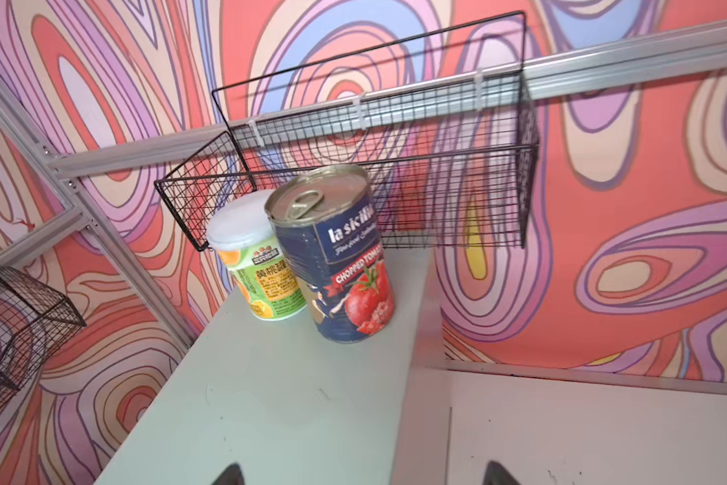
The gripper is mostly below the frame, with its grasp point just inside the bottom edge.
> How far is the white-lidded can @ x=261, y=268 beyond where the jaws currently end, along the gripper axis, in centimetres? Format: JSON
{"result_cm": 19.5}
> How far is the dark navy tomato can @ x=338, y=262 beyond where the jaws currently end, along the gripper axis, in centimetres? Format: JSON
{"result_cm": 14.6}
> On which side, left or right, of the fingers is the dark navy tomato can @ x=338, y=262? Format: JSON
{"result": "left"}
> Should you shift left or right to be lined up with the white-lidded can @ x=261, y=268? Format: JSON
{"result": "left"}
